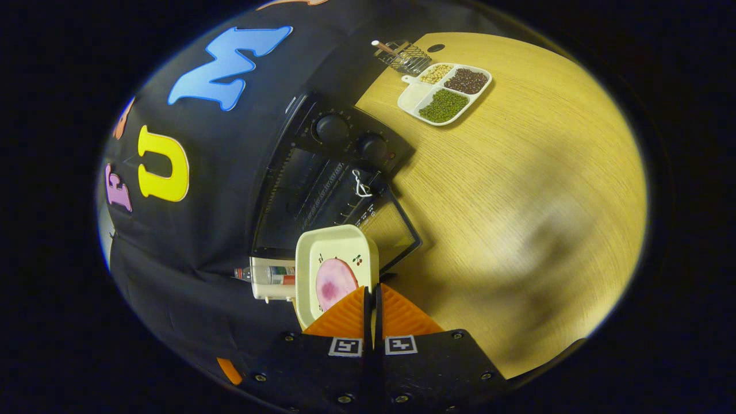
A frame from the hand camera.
Work out which of the cream dish @ (336, 270) and the spot at pixel (321, 81) is closer to the camera. Format: JSON -> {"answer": "cream dish @ (336, 270)"}
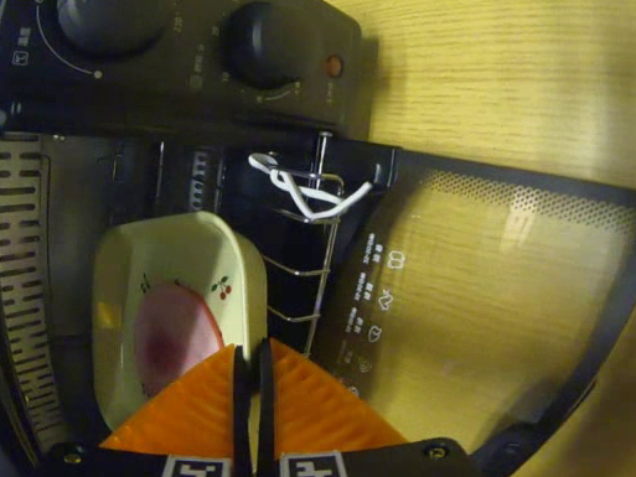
Work out which of the spot at pixel (175, 437) and the spot at pixel (537, 192) is closer to the camera. Format: JSON -> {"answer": "spot at pixel (175, 437)"}
